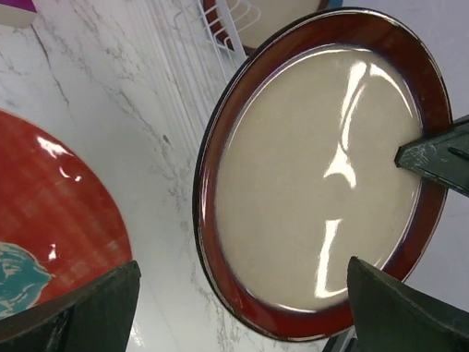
<question>The plate located at (362, 30), relative to the gripper: left side or right side? Use a full sentence.</question>
<answer>With the gripper as reference, the plate located at (362, 30) sits to the right.</answer>
<question>What is the remaining forward travel for the fingers to reach the plate located at (362, 30)? Use a full sentence.</question>
<answer>The forward distance from the fingertips along the approach axis to the plate located at (362, 30) is 12.8cm.</answer>
